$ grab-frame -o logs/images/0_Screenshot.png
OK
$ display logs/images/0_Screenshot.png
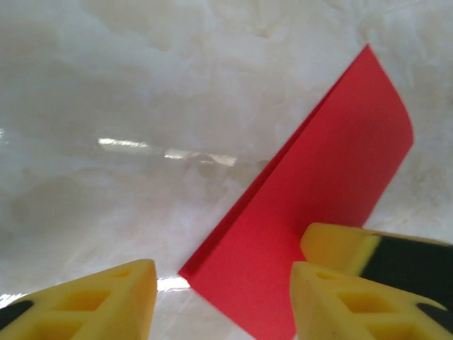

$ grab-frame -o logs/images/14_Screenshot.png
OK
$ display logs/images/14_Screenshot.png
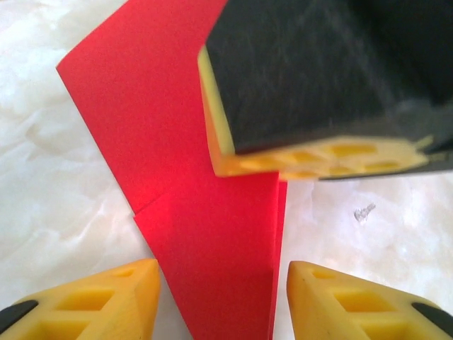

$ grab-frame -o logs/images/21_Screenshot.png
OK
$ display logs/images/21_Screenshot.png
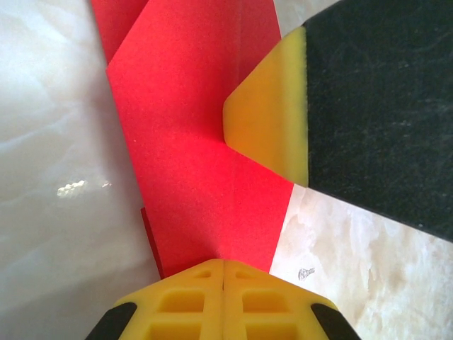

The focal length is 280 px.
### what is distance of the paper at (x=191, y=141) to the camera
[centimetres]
approx. 9.8 cm

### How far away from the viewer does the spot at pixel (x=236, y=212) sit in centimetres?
approx. 10.9 cm

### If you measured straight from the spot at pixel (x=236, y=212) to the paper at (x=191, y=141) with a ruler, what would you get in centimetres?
approx. 3.3 cm

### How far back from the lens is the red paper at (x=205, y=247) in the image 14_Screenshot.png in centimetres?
approx. 10.8 cm

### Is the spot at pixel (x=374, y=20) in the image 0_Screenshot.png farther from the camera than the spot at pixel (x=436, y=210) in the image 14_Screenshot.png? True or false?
true

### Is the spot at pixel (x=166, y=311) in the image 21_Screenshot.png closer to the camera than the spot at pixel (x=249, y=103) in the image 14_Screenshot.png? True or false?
false

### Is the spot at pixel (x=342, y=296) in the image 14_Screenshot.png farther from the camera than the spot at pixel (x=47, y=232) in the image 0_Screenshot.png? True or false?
false

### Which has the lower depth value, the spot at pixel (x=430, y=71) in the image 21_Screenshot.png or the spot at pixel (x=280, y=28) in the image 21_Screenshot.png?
the spot at pixel (x=430, y=71) in the image 21_Screenshot.png

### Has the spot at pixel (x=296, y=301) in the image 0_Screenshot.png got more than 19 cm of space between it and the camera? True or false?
false

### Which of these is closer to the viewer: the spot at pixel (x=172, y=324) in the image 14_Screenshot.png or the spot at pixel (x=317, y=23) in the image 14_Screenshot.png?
the spot at pixel (x=317, y=23) in the image 14_Screenshot.png

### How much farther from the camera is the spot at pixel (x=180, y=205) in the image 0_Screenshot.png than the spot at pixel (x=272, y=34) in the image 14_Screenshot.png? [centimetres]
8.9 cm

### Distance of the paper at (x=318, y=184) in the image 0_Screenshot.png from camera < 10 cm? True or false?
false

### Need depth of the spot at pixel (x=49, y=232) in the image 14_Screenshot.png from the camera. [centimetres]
approx. 11.9 cm

